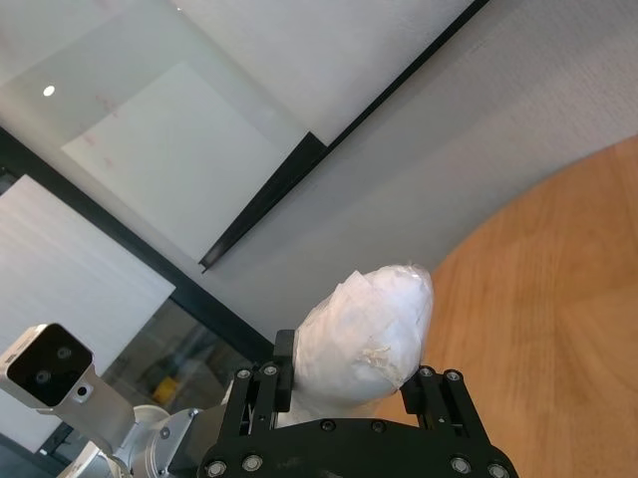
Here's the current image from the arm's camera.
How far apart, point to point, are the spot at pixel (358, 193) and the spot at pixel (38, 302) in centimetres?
200.1 cm.
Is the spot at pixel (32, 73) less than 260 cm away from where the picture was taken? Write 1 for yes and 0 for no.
1
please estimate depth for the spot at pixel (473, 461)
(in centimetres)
9.5 cm.
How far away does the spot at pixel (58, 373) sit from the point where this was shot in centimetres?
25.3 cm.
